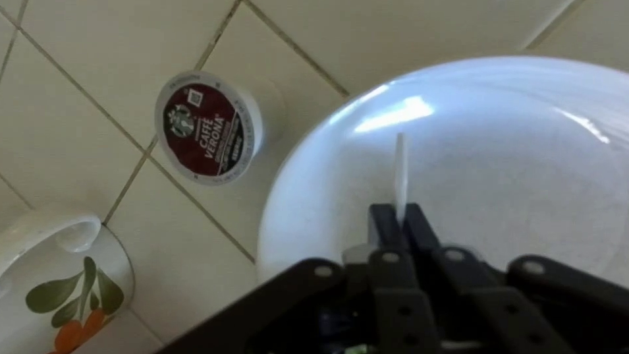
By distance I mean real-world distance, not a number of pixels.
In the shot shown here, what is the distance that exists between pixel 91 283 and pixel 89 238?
27 millimetres

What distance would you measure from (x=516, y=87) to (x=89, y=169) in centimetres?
26.1

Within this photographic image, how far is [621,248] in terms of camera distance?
193 mm

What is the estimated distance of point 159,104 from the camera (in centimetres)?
21.4

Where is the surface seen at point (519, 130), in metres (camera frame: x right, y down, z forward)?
(0.080, -0.018, 0.189)

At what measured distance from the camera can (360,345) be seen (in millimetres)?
127

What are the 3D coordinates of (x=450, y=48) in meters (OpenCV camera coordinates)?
(0.057, -0.054, 0.202)

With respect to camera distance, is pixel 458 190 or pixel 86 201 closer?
pixel 458 190

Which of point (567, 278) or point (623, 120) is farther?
point (623, 120)

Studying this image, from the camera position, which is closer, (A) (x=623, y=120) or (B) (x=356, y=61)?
(A) (x=623, y=120)

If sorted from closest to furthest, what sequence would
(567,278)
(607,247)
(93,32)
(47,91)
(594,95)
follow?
(567,278) < (594,95) < (607,247) < (93,32) < (47,91)

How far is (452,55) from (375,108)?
0.040 m

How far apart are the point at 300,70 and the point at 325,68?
1.3cm

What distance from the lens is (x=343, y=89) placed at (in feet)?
0.747

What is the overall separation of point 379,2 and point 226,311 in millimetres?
153

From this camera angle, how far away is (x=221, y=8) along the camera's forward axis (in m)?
0.238

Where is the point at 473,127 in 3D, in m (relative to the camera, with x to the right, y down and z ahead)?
(0.064, -0.020, 0.195)

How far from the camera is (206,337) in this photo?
96 mm

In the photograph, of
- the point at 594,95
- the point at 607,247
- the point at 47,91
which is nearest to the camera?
the point at 594,95

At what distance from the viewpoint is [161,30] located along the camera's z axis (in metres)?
0.256

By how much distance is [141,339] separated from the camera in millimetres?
347

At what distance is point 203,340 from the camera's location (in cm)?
9.5

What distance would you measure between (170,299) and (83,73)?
0.504 feet
